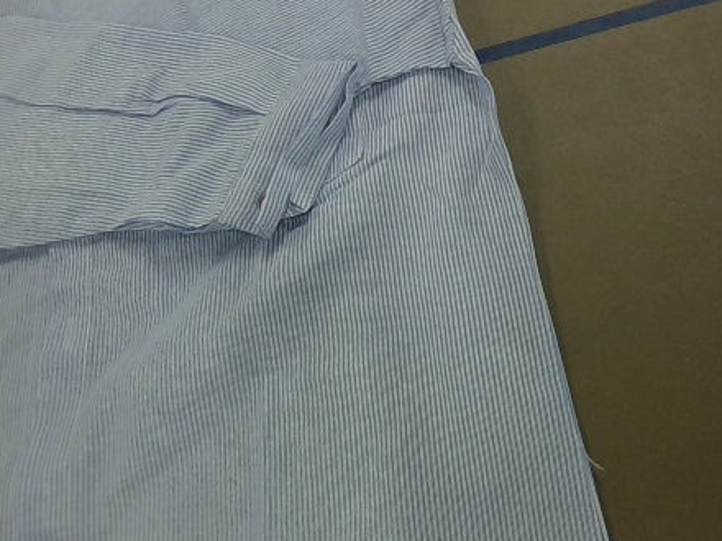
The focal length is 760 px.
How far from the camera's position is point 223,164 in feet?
1.432

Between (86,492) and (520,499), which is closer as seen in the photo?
(520,499)

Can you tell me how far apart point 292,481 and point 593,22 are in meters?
0.291

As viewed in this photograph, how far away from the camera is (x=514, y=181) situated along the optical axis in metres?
0.388

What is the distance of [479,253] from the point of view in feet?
1.249

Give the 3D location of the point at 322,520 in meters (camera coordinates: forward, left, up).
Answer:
(0.359, 0.018, -0.117)

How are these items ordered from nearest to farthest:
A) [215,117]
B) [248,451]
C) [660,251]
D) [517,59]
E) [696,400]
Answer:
[696,400] < [660,251] < [248,451] < [517,59] < [215,117]

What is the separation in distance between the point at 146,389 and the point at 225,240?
9.0 centimetres

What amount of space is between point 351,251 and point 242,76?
139 millimetres

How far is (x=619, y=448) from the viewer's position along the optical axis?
332 millimetres

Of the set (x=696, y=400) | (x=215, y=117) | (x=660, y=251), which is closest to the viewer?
(x=696, y=400)

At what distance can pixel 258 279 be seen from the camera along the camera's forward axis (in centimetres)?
40.7

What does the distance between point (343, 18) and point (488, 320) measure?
0.708ft

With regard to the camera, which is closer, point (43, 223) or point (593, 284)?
point (593, 284)

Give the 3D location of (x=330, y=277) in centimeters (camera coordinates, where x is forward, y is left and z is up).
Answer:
(40.0, 1.6, -0.4)

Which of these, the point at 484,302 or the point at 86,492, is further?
the point at 86,492

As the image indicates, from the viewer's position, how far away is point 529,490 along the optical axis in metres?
0.334

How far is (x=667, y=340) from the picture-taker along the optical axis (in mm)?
341

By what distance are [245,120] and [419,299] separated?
0.509 ft

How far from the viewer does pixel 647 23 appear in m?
0.400

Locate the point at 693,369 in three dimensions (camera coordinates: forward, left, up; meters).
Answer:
(0.333, -0.151, -0.045)

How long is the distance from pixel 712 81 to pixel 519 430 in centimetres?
20.6

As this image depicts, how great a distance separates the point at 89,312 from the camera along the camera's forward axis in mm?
440
